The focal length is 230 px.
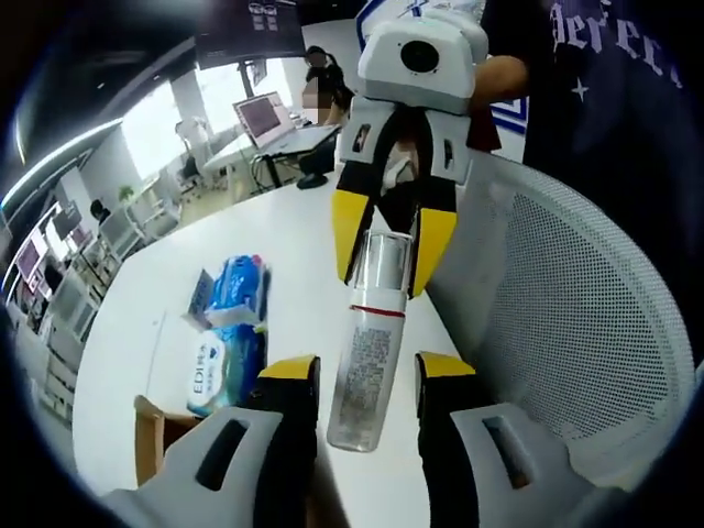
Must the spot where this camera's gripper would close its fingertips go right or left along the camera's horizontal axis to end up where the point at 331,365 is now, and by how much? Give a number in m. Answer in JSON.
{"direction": "left", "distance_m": 0.038}

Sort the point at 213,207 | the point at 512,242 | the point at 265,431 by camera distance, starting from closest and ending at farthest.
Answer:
the point at 265,431
the point at 512,242
the point at 213,207

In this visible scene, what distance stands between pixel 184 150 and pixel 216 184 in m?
1.45

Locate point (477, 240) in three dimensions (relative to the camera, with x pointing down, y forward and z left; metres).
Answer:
(-0.020, 0.280, -0.153)

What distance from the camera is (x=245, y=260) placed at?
39.5 cm

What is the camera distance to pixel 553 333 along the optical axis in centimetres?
16.5

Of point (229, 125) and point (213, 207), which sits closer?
point (213, 207)

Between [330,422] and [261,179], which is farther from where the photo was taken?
[261,179]

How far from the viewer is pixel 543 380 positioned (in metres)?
0.16

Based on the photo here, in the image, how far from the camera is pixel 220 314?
0.32m

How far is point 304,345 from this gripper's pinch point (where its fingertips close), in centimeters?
22.0

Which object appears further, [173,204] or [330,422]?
[173,204]

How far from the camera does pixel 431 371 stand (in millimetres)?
86

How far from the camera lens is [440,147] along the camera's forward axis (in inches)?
5.03

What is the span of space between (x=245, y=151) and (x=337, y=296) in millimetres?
1971

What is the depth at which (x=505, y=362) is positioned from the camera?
0.22m

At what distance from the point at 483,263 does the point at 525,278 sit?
69 mm

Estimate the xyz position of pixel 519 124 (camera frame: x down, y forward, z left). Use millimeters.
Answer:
(-1131, 1439, -1372)

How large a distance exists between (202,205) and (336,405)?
3947 mm

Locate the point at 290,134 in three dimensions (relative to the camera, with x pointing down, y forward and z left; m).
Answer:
(-0.546, 0.923, 0.321)

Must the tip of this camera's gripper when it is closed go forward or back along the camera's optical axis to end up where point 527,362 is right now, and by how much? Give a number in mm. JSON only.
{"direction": "forward", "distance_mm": 64}

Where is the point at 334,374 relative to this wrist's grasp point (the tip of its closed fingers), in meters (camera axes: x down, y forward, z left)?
(0.105, 0.150, 0.032)

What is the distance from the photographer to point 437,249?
0.12 m

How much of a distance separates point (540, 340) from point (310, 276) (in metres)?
0.37

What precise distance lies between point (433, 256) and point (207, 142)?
5.33 metres

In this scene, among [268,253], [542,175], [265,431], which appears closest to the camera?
[265,431]

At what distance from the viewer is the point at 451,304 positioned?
33.0 centimetres
